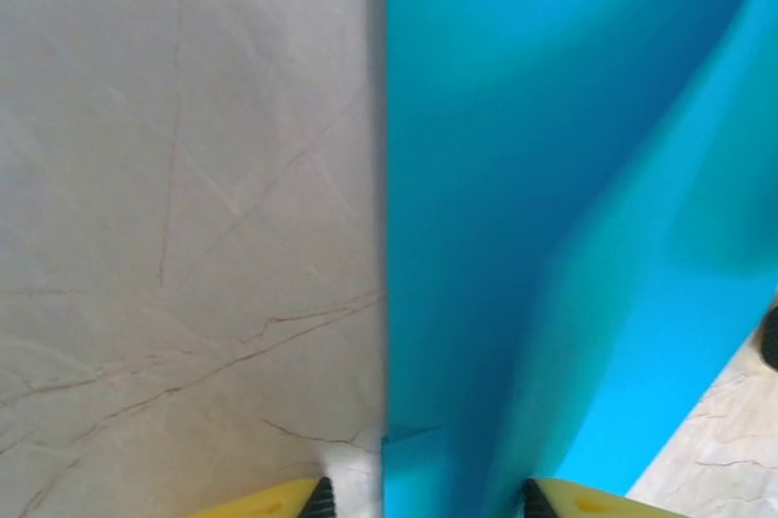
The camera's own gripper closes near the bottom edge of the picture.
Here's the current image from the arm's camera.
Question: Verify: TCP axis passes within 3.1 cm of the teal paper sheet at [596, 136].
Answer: No.

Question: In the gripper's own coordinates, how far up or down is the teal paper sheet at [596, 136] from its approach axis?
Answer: Up 5.9 cm.

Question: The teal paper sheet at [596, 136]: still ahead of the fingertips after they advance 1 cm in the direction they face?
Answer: Yes.

